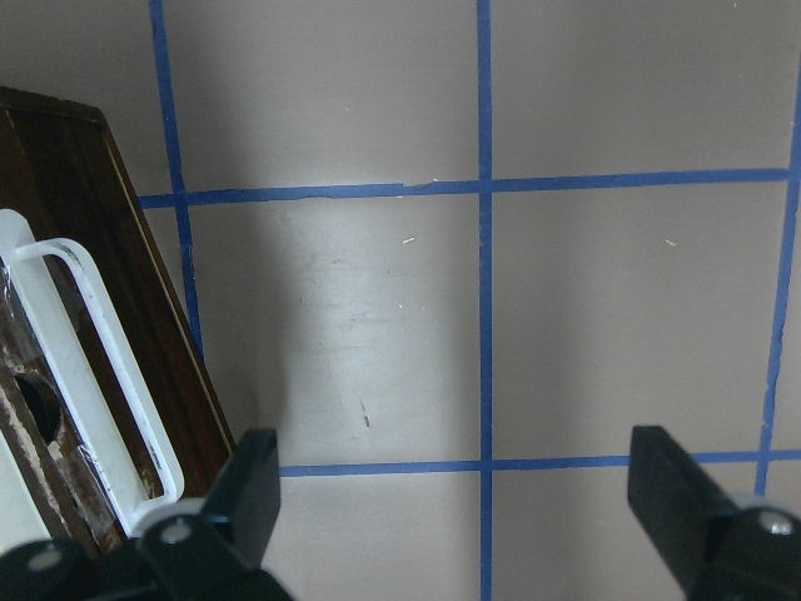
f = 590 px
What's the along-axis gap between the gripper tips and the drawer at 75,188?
22.8 cm
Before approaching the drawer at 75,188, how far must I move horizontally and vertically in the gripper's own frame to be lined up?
left by 23.1 cm / up by 6.3 cm
